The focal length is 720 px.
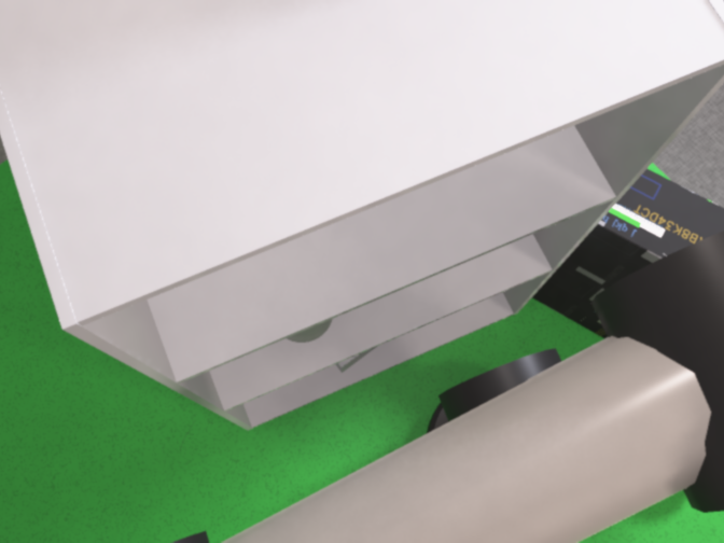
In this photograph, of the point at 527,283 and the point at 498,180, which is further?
the point at 527,283

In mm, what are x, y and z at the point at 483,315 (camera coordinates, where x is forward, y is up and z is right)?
(712, -43, 120)

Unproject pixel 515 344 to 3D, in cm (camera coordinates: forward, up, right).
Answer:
(70.9, -7.2, 15.2)

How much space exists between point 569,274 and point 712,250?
0.32 metres

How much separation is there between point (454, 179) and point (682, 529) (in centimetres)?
43.9

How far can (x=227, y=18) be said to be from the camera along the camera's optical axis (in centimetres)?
29.3

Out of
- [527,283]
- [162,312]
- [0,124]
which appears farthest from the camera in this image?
[527,283]

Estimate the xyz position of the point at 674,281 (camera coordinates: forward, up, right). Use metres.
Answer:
(0.314, -0.004, 0.137)

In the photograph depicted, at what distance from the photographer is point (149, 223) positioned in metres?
0.27

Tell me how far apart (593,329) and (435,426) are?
0.19 m

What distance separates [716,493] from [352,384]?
416mm

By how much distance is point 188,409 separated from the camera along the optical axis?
2.257ft

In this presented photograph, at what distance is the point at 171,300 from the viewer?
41.0cm

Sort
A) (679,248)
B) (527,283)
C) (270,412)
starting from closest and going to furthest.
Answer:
1. (679,248)
2. (527,283)
3. (270,412)

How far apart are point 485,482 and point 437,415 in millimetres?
337

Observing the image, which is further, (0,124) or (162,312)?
(162,312)

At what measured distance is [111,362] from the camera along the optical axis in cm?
70.1

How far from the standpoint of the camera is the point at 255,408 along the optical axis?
68.4 cm

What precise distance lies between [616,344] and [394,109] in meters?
0.16

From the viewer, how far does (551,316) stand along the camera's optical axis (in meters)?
0.72

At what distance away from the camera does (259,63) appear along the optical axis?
28.7 cm

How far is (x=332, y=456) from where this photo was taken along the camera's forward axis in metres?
0.68

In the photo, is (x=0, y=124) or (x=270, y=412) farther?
(x=270, y=412)
